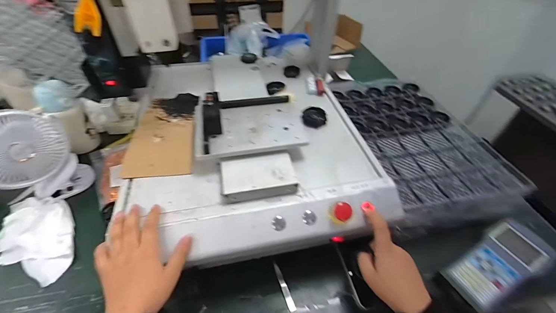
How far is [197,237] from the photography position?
0.384m

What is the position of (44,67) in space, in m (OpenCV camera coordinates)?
(-0.541, -0.206, 0.607)

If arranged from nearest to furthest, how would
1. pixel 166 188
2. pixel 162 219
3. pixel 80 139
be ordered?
1. pixel 162 219
2. pixel 166 188
3. pixel 80 139

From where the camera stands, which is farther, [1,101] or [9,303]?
[1,101]

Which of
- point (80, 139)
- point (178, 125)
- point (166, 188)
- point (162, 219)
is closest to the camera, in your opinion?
point (162, 219)

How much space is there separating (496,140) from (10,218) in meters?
1.662

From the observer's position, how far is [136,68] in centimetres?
60.1

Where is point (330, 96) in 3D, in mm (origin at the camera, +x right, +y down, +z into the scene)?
(128, -148, 642)

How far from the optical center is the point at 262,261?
48.5 cm

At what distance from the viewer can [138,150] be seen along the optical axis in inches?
18.98

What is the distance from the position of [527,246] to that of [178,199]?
0.637m

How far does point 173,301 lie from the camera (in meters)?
0.432

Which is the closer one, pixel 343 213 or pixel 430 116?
pixel 343 213

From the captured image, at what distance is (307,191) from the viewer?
1.438 ft

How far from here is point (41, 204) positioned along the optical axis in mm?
549

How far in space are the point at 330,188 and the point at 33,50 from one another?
2.511 feet

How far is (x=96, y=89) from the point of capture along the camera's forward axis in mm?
604

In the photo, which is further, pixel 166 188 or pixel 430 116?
pixel 430 116

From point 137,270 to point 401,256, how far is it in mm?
367

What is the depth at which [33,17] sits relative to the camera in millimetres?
710

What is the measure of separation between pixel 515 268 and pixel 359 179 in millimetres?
321

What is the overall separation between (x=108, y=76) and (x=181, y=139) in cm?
26.9

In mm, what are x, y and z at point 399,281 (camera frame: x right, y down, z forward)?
(171, 176, 369)
